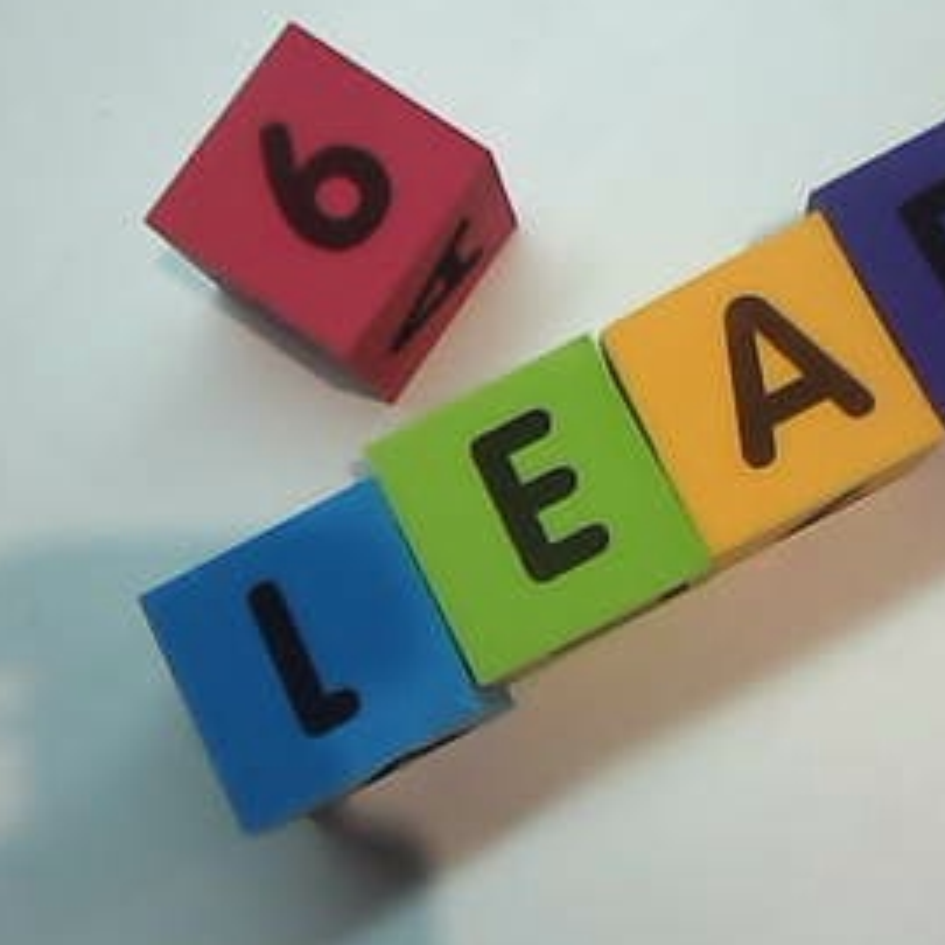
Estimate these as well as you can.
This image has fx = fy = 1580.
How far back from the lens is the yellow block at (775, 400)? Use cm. Somewhere near 29.8 centimetres.
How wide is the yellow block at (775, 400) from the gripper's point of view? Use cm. The yellow block at (775, 400): about 4.7 centimetres.
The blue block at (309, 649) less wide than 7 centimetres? Yes
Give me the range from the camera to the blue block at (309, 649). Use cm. The blue block at (309, 649) sits about 29.8 centimetres away.
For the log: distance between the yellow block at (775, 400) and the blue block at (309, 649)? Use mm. Around 99 millimetres.
